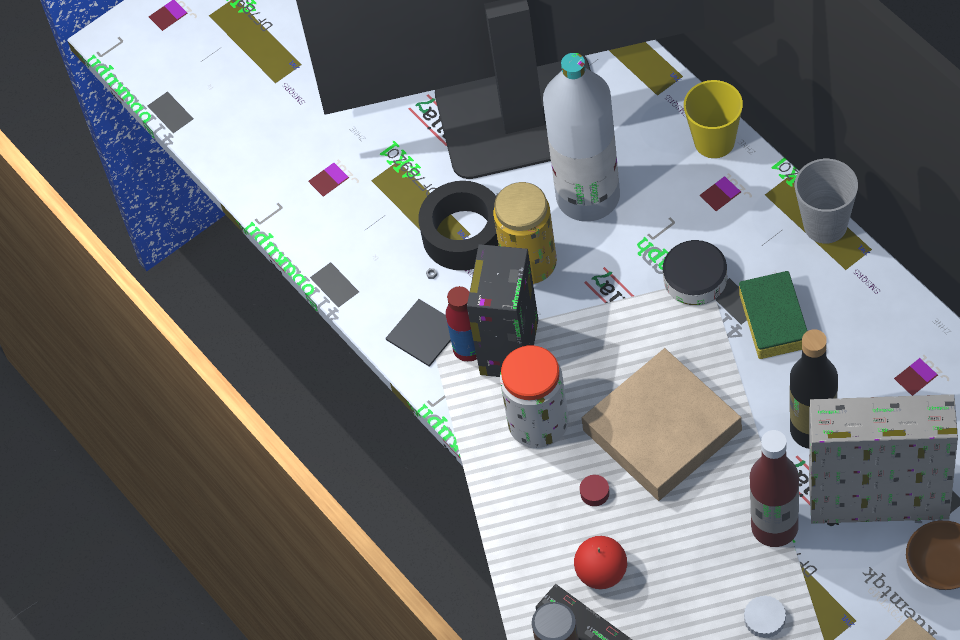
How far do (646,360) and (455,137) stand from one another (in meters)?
0.441

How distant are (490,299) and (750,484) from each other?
406mm

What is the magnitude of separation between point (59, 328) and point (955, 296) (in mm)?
1270

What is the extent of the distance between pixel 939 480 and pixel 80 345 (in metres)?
1.174

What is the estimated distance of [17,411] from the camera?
458.0 cm

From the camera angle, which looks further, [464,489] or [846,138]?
[464,489]

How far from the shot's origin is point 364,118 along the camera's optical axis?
158.51 inches

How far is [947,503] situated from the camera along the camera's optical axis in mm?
3595

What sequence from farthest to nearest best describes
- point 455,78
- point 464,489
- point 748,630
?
point 464,489
point 455,78
point 748,630

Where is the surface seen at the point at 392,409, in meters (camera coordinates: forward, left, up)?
(4.518, 0.137, -0.140)

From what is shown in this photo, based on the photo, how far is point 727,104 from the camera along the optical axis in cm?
391.8

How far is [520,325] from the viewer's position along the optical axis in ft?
12.076

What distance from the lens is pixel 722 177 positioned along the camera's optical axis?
3.922 m

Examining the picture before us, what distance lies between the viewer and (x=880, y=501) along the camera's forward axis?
3.592 metres

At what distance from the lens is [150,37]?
4.132 meters

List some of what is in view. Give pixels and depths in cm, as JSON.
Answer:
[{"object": "jar", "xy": [534, 396], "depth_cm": 362.1}]

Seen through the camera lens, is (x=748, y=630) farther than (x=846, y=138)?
No

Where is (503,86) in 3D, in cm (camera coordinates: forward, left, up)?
(388.1, -3.2, 31.4)
